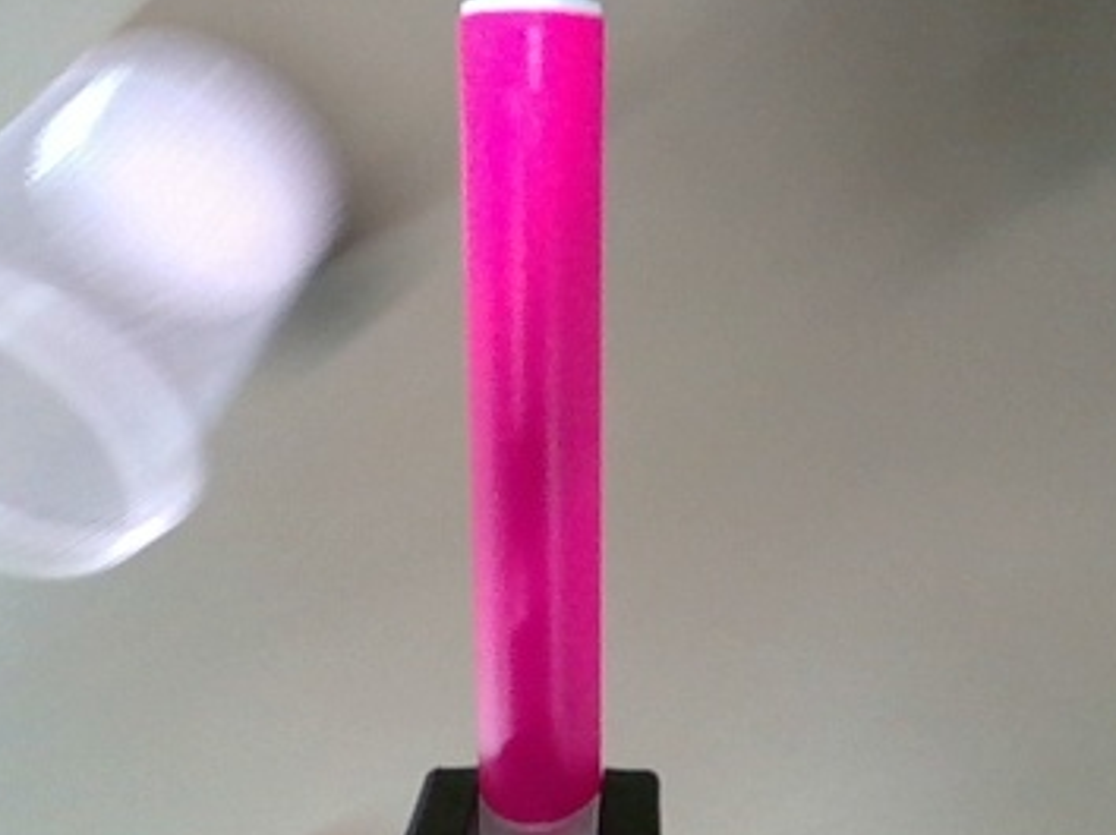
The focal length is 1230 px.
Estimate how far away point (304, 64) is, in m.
0.299
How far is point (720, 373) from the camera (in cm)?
34.6
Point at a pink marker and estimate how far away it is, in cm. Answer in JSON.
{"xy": [531, 33], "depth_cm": 11.5}
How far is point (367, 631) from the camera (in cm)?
48.0
